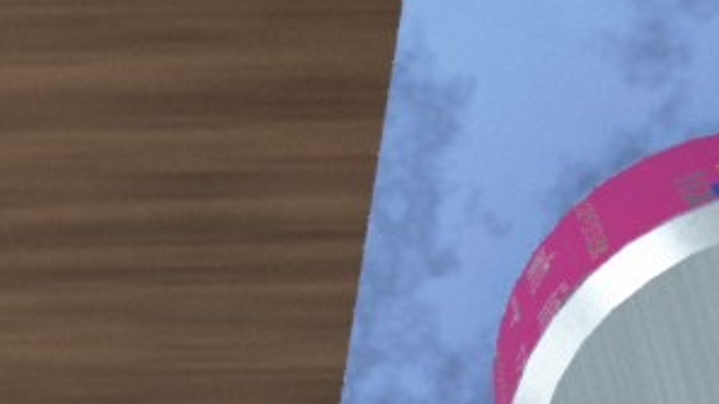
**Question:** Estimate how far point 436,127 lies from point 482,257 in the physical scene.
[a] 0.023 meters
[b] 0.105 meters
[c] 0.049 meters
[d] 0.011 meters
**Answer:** a

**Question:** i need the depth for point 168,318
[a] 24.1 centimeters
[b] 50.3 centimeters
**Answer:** a

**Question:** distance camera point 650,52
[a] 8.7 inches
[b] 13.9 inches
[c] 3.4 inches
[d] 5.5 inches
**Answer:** a

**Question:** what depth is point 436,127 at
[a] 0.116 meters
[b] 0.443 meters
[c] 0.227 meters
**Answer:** c

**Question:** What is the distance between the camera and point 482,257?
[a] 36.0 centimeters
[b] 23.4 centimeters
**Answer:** b

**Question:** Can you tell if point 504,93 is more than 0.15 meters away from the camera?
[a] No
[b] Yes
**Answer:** b

